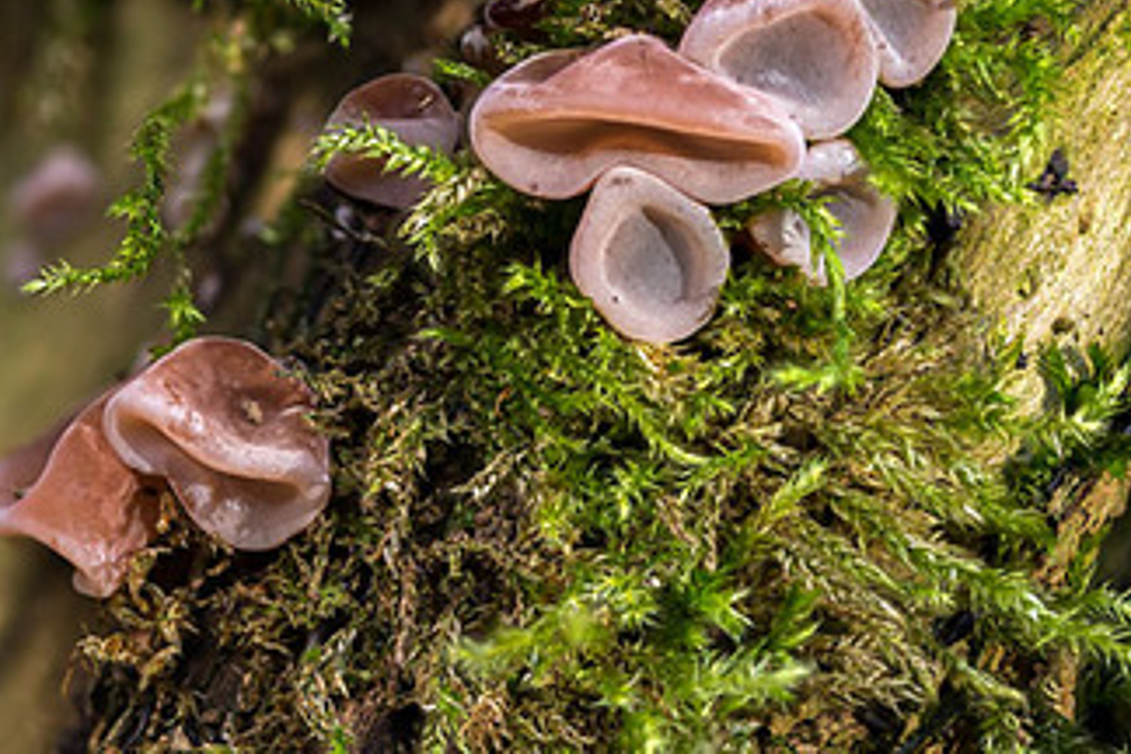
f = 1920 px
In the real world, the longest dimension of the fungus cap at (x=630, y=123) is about 4 centimetres.
